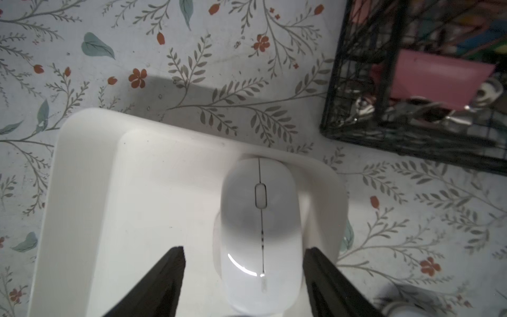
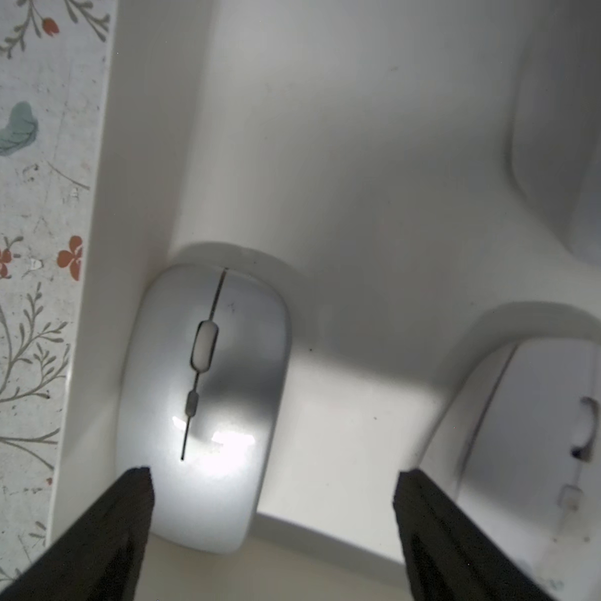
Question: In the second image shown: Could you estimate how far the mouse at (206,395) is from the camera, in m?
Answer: 0.11 m

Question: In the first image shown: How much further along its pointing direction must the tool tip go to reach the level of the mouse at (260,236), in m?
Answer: 0.02 m

